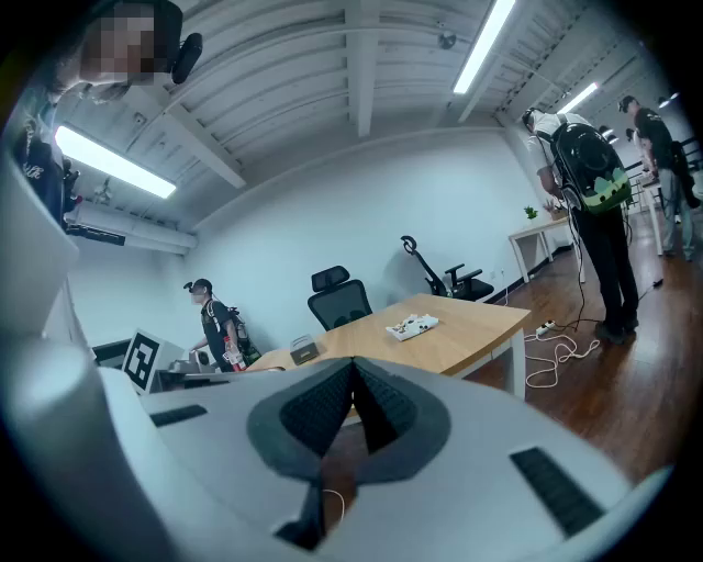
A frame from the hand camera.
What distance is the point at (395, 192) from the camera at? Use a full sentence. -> The range from the camera to the point at (395, 192) is 1.93 m.
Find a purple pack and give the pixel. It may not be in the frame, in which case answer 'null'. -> null
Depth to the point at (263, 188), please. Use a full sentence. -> The camera sees the point at (263, 188) at a depth of 1.89 m.
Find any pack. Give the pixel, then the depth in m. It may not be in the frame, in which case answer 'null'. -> (413, 325), 0.53 m
